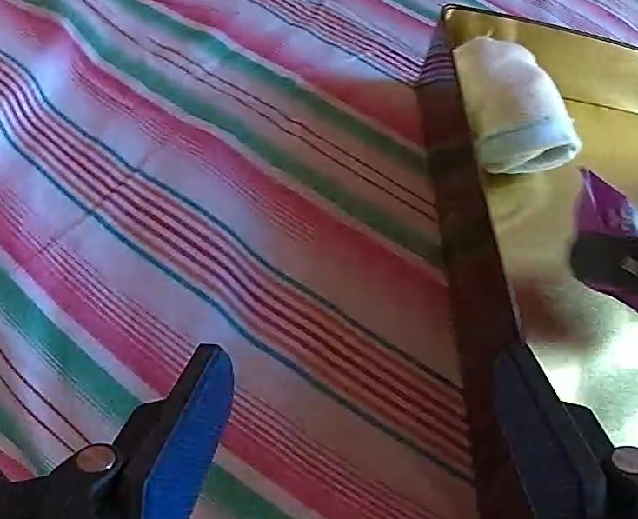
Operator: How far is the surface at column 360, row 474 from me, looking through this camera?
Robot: 7.0in
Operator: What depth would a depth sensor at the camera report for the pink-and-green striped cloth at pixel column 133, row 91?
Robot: 10.3in
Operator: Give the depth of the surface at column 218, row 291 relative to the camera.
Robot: 8.2in
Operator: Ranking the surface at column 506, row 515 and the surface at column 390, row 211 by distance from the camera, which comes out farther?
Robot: the surface at column 390, row 211
